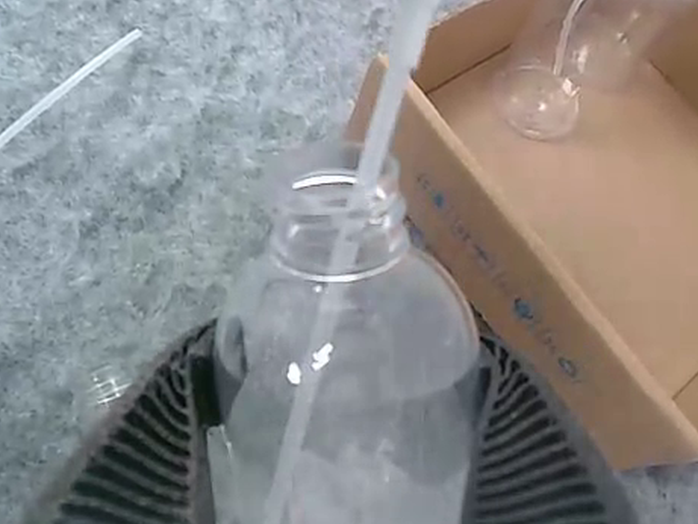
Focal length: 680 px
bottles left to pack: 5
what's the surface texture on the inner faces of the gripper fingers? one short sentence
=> They have rows of dark raised ridges.
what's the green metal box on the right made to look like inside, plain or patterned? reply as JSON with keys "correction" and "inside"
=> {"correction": "the box is brown cardboard, not green metal", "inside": "plain"}
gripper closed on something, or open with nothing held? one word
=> Closed
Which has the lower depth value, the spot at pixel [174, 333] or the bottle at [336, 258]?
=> The bottle at [336, 258].
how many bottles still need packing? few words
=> 5 bottles left
